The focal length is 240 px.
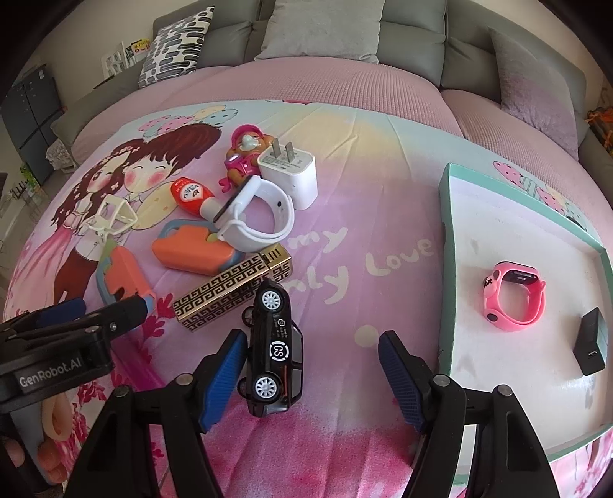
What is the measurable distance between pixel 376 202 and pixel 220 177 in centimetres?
14.7

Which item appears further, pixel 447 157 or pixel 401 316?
pixel 447 157

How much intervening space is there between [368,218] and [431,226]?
54mm

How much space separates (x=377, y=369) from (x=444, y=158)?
0.238m

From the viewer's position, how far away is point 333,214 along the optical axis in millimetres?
179

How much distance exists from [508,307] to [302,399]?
0.161 metres

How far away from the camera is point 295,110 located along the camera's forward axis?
274 millimetres

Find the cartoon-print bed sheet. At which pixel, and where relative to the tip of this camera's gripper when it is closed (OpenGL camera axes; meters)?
(367,214), offset (0.043, 0.081, -0.049)

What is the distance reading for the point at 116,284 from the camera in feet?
0.427

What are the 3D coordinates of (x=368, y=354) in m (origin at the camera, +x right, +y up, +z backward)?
(0.034, -0.048, -0.128)

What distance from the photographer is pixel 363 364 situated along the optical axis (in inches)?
4.92

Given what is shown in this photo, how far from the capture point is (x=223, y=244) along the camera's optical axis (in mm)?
146

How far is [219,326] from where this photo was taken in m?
0.138

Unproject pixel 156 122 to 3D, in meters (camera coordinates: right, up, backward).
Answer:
(-0.287, 0.274, -0.302)

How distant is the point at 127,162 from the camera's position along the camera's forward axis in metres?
0.236

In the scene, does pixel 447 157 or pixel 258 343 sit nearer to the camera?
pixel 258 343

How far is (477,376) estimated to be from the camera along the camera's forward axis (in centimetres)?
11.1

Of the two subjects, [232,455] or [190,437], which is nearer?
[190,437]
